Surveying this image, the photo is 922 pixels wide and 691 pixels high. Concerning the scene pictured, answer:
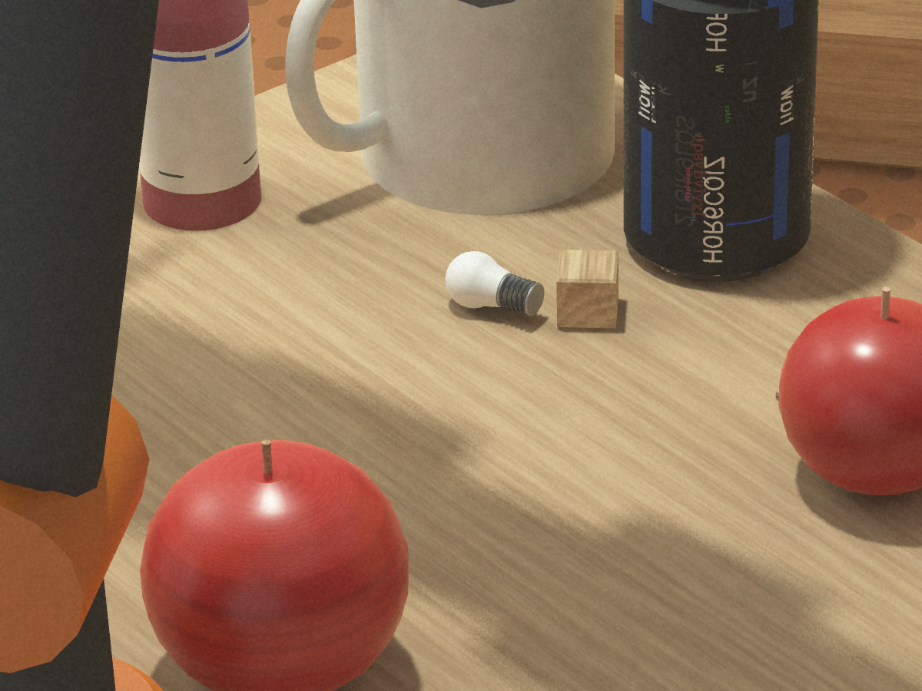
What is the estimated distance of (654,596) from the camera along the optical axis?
1030 mm

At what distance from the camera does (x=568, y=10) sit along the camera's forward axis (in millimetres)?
1179

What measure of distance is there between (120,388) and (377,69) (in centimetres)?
15.6

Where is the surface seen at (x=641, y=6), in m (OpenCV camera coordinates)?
(0.059, -0.111, 1.124)

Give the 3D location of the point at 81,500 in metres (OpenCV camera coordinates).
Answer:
(-0.096, 0.039, 0.874)

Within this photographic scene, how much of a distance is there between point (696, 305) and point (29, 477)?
356mm

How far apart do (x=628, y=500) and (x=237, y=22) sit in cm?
22.9

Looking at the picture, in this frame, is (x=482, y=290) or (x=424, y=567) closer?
(x=424, y=567)

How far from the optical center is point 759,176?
1.15 m

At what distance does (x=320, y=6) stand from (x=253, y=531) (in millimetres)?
273

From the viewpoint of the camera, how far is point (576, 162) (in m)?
1.22

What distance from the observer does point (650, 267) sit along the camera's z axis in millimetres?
1181

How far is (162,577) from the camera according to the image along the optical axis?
963 mm

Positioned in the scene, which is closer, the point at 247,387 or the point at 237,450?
the point at 237,450

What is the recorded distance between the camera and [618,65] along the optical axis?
8.004ft

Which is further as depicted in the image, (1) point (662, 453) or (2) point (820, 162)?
(2) point (820, 162)

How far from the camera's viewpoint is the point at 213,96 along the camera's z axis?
1181mm
